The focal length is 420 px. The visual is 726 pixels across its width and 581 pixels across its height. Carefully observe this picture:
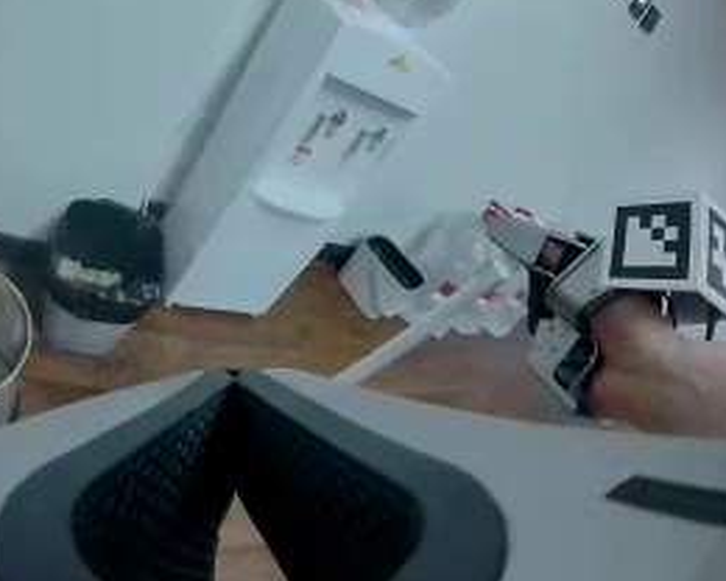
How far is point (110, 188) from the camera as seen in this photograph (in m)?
0.736

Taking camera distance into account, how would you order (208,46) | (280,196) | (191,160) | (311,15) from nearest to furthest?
(208,46)
(311,15)
(280,196)
(191,160)

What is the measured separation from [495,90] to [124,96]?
110.1 centimetres

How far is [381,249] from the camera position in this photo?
1585 millimetres

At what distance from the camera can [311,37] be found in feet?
2.154

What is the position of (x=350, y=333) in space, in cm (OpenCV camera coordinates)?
(-4.0, 14.5, 147.7)

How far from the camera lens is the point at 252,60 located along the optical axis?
2.688ft

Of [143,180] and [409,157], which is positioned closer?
[143,180]

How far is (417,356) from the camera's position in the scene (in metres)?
1.636

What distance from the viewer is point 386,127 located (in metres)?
0.825

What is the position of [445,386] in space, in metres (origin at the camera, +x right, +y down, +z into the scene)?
(0.297, 0.349, 1.630)

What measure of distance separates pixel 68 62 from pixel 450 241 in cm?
136.0

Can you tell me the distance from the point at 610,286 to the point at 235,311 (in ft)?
3.380

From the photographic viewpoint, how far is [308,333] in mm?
1355

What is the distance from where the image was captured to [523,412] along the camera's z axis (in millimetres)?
1868

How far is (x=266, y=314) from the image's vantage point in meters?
1.285

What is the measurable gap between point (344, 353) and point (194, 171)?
742 mm

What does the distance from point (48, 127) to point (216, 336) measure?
0.700 m

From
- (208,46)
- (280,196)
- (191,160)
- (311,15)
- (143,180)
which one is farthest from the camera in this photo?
(191,160)

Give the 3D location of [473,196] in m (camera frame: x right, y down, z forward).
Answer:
(0.427, -0.337, 1.622)

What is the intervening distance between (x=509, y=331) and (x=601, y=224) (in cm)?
78.4

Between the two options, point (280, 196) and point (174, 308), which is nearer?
point (280, 196)
